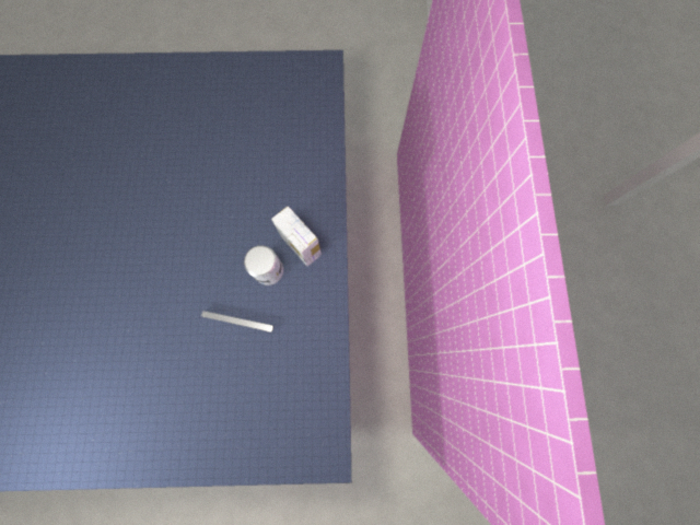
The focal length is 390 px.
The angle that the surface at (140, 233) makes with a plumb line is 90°.
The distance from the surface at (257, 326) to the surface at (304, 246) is 23.9cm.
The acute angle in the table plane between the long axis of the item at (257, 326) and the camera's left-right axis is 12°.
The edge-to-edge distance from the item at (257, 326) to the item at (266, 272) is 9.7cm.
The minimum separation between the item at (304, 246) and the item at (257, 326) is 17.3cm.
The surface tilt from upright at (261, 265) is 90°.
